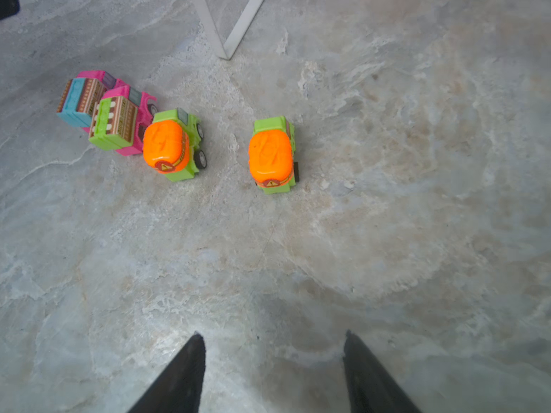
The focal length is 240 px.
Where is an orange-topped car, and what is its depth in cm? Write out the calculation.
Position in the image: (274, 170)
Edge pixels: (249, 157), (293, 153)
Span in pixels = √((293 − 249)² + (157 − 153)²) = 44 px
Actual span ≈ 2.5 cm
Depth = focal length × actual span ÷ span in pixels = 240 × 2.5 ÷ 44 = 13.6 cm
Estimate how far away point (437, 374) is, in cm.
12.8
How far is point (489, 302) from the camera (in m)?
0.133
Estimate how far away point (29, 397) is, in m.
0.154
